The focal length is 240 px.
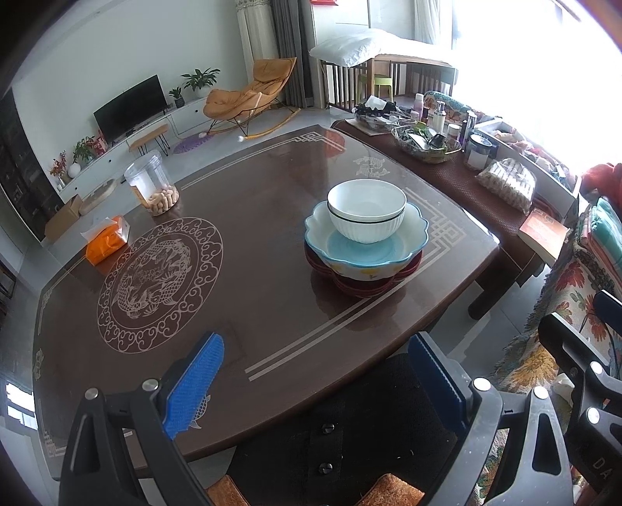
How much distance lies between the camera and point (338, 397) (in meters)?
0.288

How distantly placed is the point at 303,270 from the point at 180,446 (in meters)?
0.355

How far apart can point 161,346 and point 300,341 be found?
0.244m

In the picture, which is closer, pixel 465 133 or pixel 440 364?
pixel 440 364

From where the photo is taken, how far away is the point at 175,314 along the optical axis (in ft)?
1.213

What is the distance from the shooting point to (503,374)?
0.432 meters

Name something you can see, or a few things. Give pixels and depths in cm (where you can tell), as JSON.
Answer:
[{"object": "dark red scalloped plate", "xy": [362, 286], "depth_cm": 30.7}, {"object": "white ribbed bowl", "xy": [366, 216]}, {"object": "brown table", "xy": [233, 218], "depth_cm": 49.6}, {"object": "orange tissue pack", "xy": [107, 241]}, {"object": "book", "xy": [544, 234]}, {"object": "cluttered side table", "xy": [459, 171], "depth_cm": 64.8}]

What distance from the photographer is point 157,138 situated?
1.961m

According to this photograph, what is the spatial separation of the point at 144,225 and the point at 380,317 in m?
0.626

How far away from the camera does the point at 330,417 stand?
10.47 inches

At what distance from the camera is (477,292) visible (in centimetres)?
85.6

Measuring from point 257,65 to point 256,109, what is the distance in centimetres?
77.7

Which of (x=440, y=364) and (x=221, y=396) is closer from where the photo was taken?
(x=440, y=364)

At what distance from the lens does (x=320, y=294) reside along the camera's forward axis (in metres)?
0.371

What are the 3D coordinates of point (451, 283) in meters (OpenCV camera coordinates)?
(0.231, 0.026, 0.357)

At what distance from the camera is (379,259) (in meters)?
0.335

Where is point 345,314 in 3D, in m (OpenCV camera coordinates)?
(0.046, 0.069, 0.348)

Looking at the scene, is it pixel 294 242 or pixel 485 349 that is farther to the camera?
pixel 485 349
